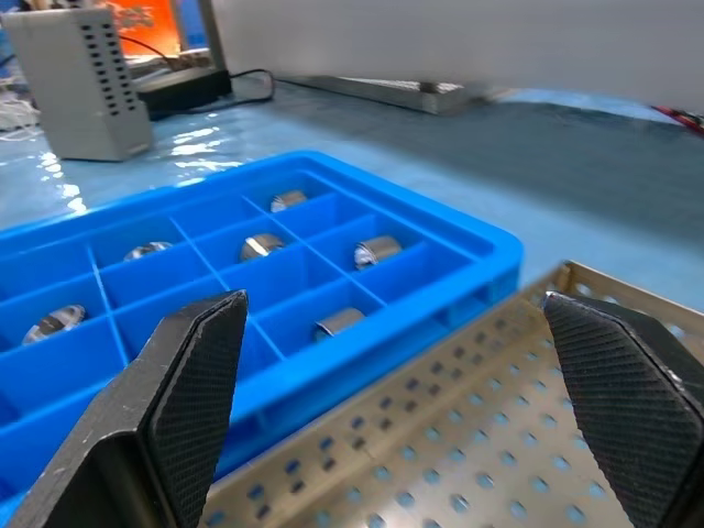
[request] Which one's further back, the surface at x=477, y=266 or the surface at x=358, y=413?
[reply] The surface at x=477, y=266.
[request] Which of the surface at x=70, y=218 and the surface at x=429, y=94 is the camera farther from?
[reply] The surface at x=429, y=94.
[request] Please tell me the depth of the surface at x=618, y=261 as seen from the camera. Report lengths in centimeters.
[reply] 28.9 cm.
